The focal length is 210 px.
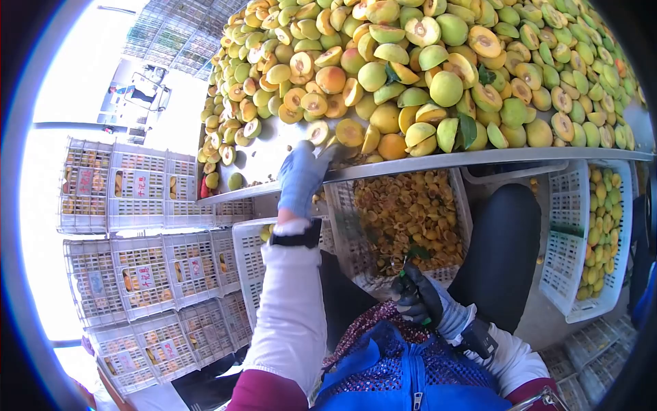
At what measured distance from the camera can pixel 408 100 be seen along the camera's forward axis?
1.014 feet

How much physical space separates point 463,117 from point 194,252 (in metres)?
1.107

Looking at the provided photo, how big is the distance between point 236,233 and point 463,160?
0.844 metres

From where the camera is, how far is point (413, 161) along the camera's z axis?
332 mm

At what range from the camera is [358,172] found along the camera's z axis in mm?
380

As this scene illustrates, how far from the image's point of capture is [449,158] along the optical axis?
1.006 ft

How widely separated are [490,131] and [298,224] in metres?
0.350

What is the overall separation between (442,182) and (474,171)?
0.469 ft

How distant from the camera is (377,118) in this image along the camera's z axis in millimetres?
375

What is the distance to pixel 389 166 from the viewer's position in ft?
1.145

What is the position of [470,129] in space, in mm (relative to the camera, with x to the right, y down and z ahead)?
(194, -122, 261)

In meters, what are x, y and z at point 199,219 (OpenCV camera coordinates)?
(-0.661, 0.050, 0.804)

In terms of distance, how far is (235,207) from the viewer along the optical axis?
3.320ft

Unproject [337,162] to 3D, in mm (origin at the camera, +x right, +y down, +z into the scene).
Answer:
(-12, -93, 417)

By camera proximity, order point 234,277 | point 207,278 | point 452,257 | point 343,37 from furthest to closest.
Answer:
point 234,277 > point 207,278 > point 452,257 > point 343,37

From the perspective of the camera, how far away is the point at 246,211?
1.089m

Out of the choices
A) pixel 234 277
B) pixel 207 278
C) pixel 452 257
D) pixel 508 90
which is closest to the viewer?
pixel 508 90

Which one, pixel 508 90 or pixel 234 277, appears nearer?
pixel 508 90

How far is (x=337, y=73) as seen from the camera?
350mm

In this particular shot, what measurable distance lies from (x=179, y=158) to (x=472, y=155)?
1030 mm

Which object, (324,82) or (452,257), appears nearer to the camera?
(324,82)

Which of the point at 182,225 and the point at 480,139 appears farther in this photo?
the point at 182,225

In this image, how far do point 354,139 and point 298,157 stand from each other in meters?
0.123
